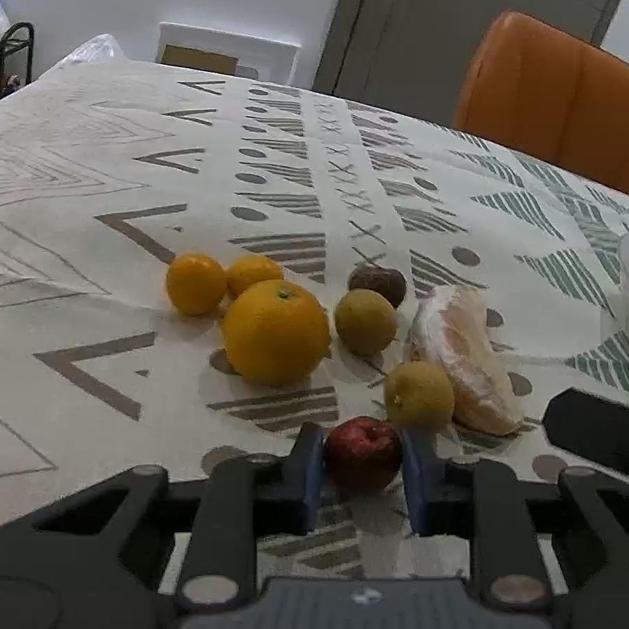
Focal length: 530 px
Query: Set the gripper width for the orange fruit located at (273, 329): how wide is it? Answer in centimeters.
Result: About 3.7 centimeters.
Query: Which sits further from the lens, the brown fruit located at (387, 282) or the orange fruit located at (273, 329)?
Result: The brown fruit.
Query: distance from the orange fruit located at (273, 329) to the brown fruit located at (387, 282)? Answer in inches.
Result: About 2.8 inches.
